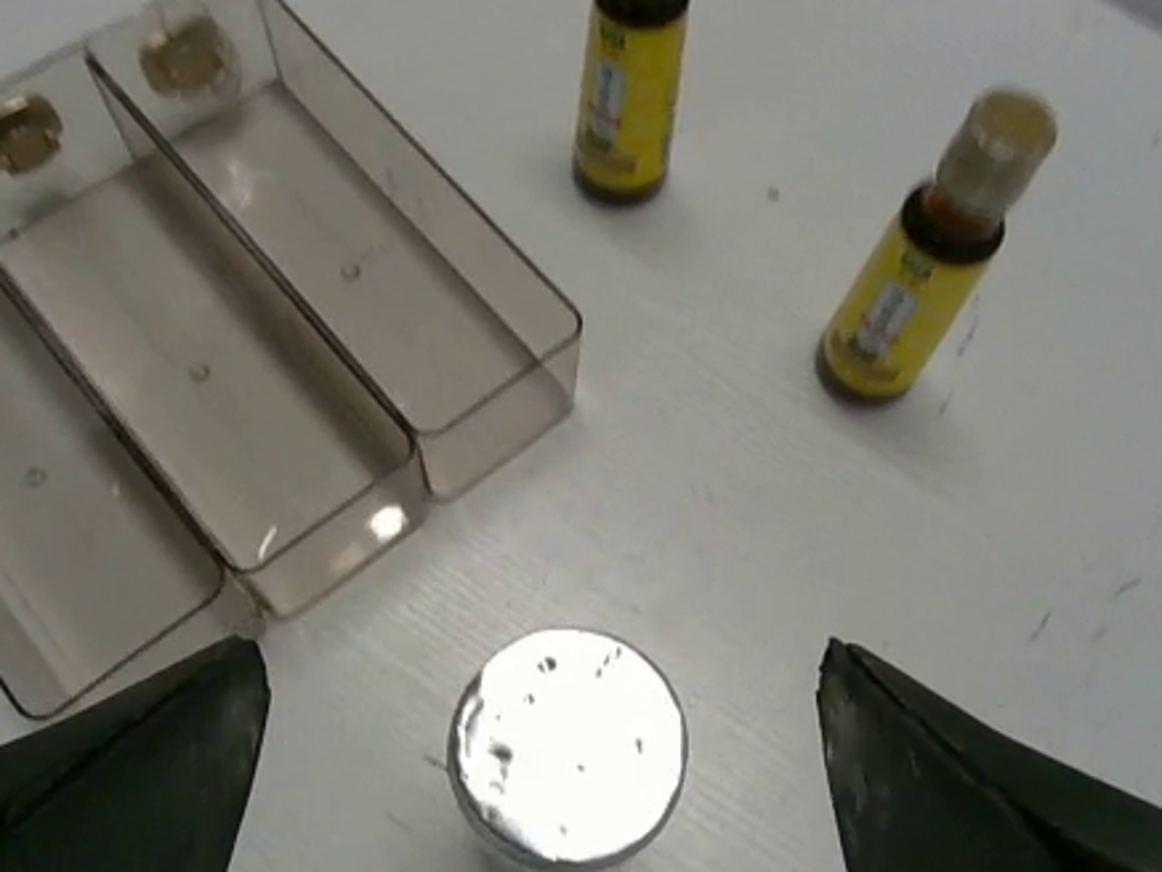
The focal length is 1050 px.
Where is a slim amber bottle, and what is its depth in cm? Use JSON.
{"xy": [900, 307], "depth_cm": 38.5}
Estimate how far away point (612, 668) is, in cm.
25.6
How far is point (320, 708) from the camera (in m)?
0.40
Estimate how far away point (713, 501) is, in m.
0.43
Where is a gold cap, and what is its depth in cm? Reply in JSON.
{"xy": [1006, 134], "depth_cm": 31.5}
